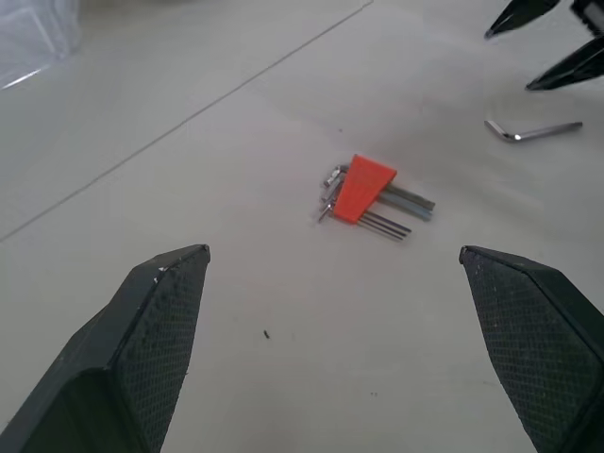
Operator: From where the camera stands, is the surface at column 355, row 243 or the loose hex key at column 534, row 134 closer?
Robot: The surface at column 355, row 243.
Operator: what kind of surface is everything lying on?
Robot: it's a smooth, pale grey or white surface, like a tabletop, with a thin seam running across it.
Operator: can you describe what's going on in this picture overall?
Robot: a red holder with several metal hex keys in it lies near the middle of a pale surface, and a single hex key lies off to the right. two dark, textured gripper fingers come in from the bottom corners, and more dark finger-like tips show at the top right. part of a see-through container is visible at the top left.
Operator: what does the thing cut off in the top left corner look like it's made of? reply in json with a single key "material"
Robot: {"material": "clear plastic"}
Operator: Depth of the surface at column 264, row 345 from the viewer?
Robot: ~157 millimeters.
